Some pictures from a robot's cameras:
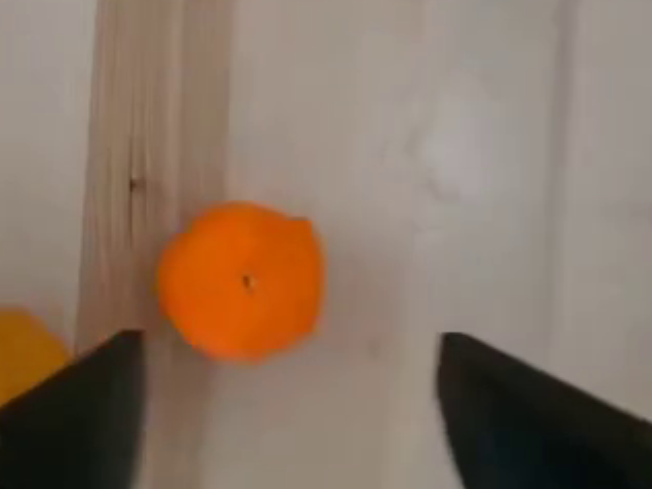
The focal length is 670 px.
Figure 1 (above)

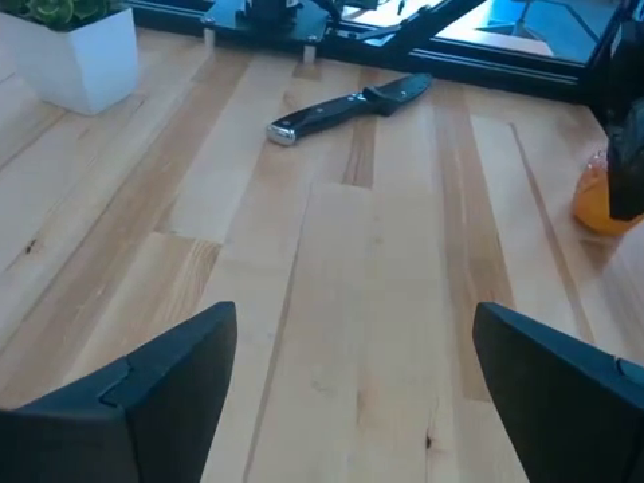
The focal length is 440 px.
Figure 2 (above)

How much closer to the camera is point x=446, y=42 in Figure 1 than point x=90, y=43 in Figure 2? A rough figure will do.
0.11m
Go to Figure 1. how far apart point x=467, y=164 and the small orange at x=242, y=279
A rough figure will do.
0.08m
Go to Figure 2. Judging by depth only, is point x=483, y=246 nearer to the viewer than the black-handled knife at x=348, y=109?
yes
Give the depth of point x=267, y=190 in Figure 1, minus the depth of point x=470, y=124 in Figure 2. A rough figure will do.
-0.23m
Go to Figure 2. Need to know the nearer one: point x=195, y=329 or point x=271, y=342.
point x=195, y=329
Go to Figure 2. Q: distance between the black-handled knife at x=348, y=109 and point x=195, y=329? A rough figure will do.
0.33m
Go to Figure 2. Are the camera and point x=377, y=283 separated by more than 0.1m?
yes
